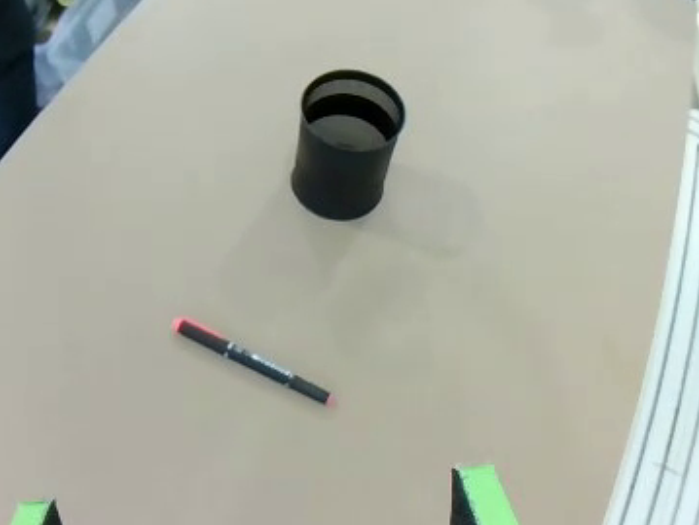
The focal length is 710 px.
Pixel <516, 354> or pixel <254, 43>, which one's closer? Tell me briefly.
=> Depth-wise, of pixel <254, 43> and pixel <516, 354>, the nearer is pixel <516, 354>.
Pixel <614, 245> — depth? Roughly is fine. Tell me briefly.
=> The z-distance from the camera to pixel <614, 245> is 0.64 m.
Pixel <256, 220> to pixel <505, 399>, how far? Roughly is fine. Tell me briefly.
=> Pixel <256, 220> and pixel <505, 399> sit about 0.26 m from each other.
What's the range from the camera to pixel <207, 323>? Roughly is fine. Tell me briefly.
=> The scene depth at pixel <207, 323> is 0.55 m.
Distance between pixel <254, 43> and pixel <516, 354> please
Roughly is fine. Tell me briefly.
=> The distance from pixel <254, 43> to pixel <516, 354> is 0.40 m.
What's the z-distance of pixel <505, 399> from the camera? Roughly is fine. Answer in a sentence.
=> From the viewpoint of this photo, pixel <505, 399> is 0.55 m away.
